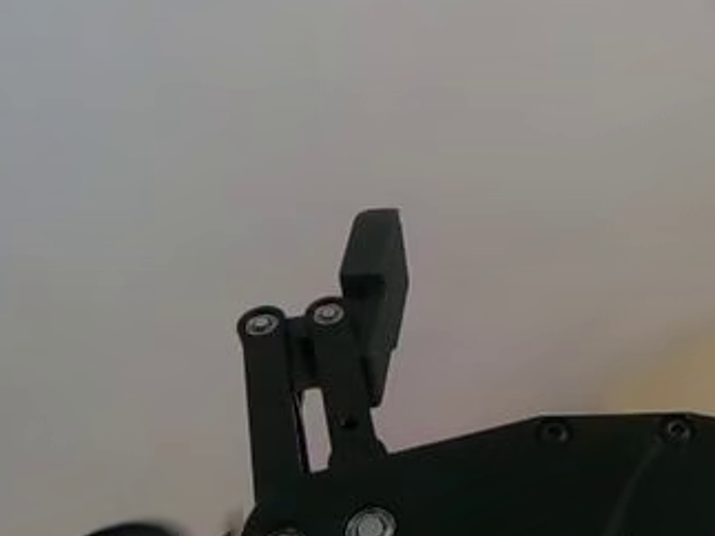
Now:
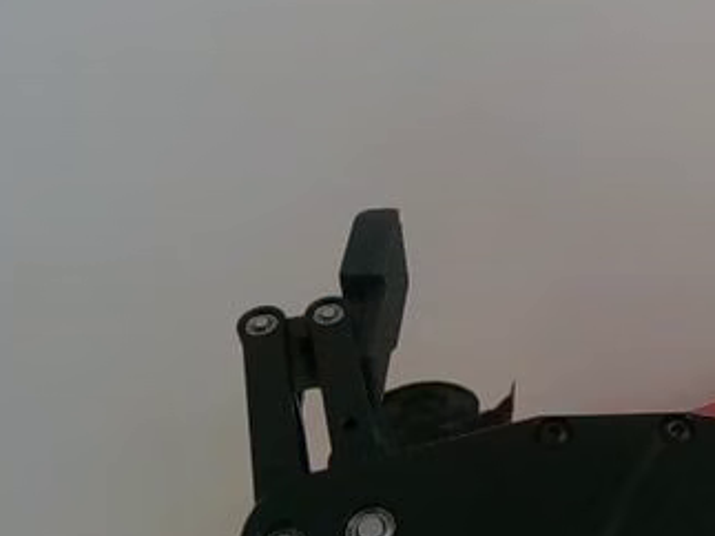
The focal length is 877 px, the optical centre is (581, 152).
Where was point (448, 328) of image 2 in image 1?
[184, 413]
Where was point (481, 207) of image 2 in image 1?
[216, 265]
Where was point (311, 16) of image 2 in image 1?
out of view
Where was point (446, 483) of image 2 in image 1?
on the gripper
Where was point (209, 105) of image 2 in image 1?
out of view
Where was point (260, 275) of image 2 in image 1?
out of view
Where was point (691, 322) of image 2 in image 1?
[482, 363]
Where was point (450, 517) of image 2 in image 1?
on the gripper
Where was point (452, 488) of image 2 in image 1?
on the gripper
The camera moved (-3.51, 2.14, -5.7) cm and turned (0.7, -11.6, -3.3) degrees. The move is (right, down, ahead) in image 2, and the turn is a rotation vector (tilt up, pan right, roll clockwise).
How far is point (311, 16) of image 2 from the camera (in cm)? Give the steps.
Match in image 1: out of view, so can't triangulate
Estimated depth ≈ 45.3 cm
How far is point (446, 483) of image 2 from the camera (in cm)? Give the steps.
Match in image 1: it moves with the camera, so can't triangulate
Estimated depth ≈ 10.4 cm
